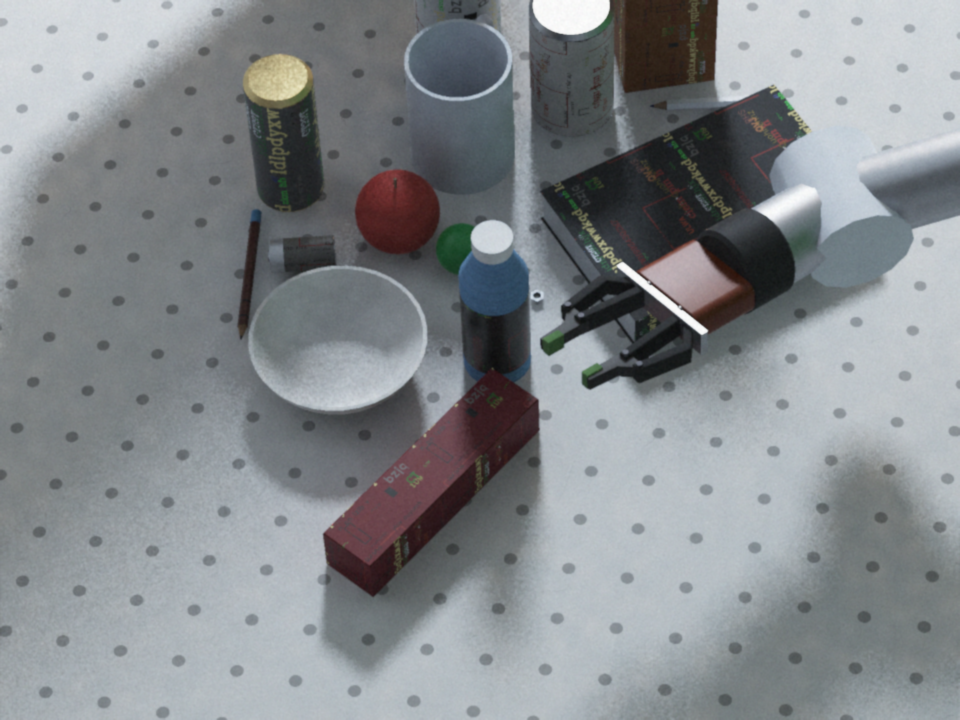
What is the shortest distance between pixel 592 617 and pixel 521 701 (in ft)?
0.28

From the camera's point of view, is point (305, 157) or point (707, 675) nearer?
point (707, 675)

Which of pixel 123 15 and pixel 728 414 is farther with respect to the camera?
pixel 123 15

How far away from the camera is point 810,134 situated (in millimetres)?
2380

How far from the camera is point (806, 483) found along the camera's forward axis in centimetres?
242.0

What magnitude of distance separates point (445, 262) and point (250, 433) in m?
0.20

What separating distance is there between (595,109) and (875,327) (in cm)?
28.6

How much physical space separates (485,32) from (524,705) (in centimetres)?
54.2

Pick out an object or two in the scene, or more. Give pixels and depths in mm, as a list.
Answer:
- pencil (249, 271): 2539 mm
- box (431, 482): 2380 mm

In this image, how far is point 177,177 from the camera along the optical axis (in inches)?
102.56

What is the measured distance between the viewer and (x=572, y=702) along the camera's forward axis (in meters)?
2.32

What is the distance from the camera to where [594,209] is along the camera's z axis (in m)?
2.53

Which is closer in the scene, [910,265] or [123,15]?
[910,265]

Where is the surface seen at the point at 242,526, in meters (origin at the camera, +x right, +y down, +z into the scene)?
(-0.173, 0.121, 2.412)

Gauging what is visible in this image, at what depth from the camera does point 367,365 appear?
248.8 cm

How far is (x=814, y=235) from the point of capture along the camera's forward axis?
2.34 meters

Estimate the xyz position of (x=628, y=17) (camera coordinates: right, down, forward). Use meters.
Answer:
(0.115, -0.266, 2.568)

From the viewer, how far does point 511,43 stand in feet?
8.78
